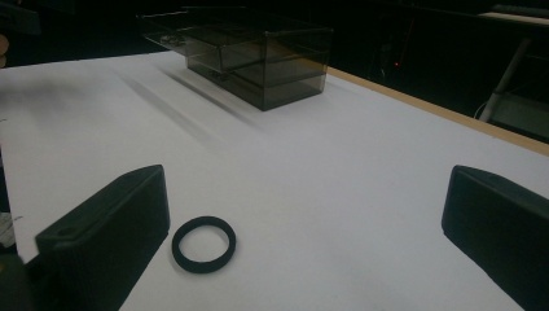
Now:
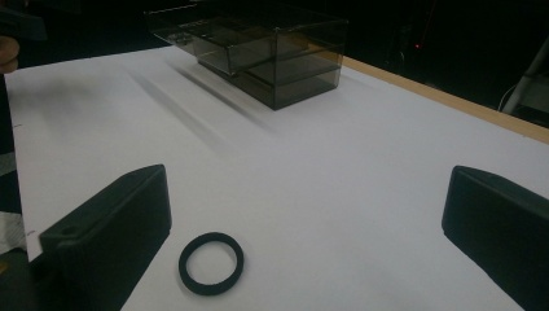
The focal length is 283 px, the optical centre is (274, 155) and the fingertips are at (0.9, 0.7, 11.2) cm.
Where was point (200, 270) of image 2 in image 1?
[192, 249]
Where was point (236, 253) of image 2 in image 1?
[228, 236]
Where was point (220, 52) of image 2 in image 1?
[212, 51]
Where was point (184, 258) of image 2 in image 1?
[177, 239]
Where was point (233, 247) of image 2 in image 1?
[225, 230]
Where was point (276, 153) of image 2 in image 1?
[266, 149]
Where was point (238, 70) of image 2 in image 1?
[229, 71]
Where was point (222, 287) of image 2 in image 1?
[214, 265]
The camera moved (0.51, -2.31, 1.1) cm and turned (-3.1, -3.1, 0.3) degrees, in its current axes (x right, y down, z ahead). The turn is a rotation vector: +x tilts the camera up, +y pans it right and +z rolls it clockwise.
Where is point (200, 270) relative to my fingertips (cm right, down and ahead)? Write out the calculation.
Match in image 1: (192, 249)
Lens distortion: small
Without the rotation = (192, 249) rotated by (3.1, 3.1, -0.3) degrees = (210, 231)
Disparity in y = 231 − 270 = -39 px
Pixels from centre = 231 − 155 = 76 px
Depth = (focal length × move down − pixels from centre × move ahead) / disparity = (283 × (-2.31) − 76 × 1.1) / (-39) = (-653.73 − 83.6) / (-39) = -737.33 / (-39) = 18.9 cm
Right of the camera = (x − centre x) × depth / focal length = (200 − 274) × 18.9 / 283 = -4.9 cm
Down from the camera = (y − centre y) × depth / focal length = (270 − 155) × 18.9 / 283 = 7.7 cm
From the fingertips = (right, down, depth) − fingertips = (-4.9, 7.7, 18.9) − (0.9, 0.7, 11.2) = (-5.8, 7.0, 7.7) cm
Would the fingertips close on that exact spot? no
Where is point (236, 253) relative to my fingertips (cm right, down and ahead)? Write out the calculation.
Match in image 1: (228, 236)
Lens distortion: small
Without the rotation = (228, 236) rotated by (3.1, 3.1, -0.3) degrees = (244, 219)
Disparity in y = 219 − 253 = -34 px
Pixels from centre = 219 − 155 = 64 px
Depth = (focal length × move down − pixels from centre × move ahead) / disparity = (283 × (-2.31) − 64 × 1.1) / (-34) = (-653.73 − 70.4) / (-34) = -724.13 / (-34) = 21.3 cm
Right of the camera = (x − centre x) × depth / focal length = (236 − 274) × 21.3 / 283 = -2.9 cm
Down from the camera = (y − centre y) × depth / focal length = (253 − 155) × 21.3 / 283 = 7.4 cm
From the fingertips = (right, down, depth) − fingertips = (-2.9, 7.4, 21.3) − (0.9, 0.7, 11.2) = (-3.8, 6.7, 10.1) cm
Would the fingertips close on that exact spot? no
